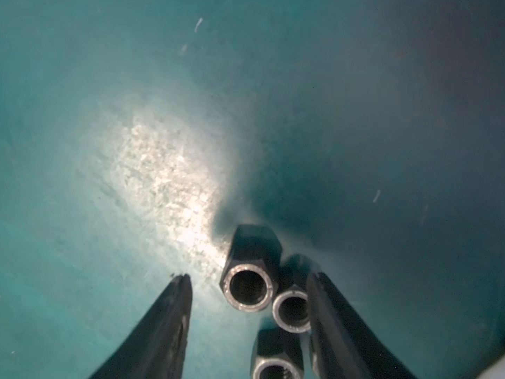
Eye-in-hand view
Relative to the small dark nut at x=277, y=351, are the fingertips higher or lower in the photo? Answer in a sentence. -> In the photo, the fingertips appear higher than the small dark nut at x=277, y=351.
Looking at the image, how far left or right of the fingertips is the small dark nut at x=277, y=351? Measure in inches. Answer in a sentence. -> The left/right displacement of the small dark nut at x=277, y=351 relative to the tool tip is 0.6 in to the right.
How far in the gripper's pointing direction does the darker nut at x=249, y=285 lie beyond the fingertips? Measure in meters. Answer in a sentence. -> The fingertips would come level with the darker nut at x=249, y=285 after a forward move of 0.010 m.
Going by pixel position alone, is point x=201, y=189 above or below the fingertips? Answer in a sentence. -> Point x=201, y=189 appears above the fingertips in the frame.
